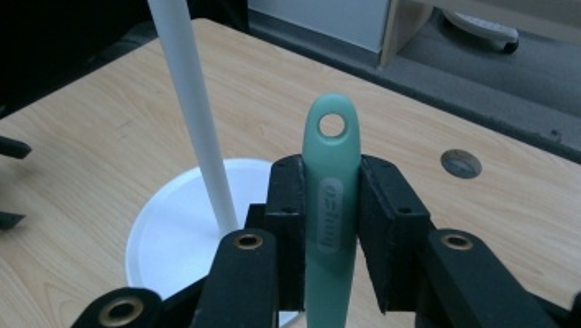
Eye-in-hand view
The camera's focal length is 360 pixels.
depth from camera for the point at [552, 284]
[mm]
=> 334 millimetres
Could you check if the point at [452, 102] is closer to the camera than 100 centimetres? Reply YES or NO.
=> NO
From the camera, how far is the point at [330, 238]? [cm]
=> 11 centimetres
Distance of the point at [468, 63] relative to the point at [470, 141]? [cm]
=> 139 centimetres
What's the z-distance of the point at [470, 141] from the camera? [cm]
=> 46 centimetres
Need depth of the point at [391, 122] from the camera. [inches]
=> 19 inches
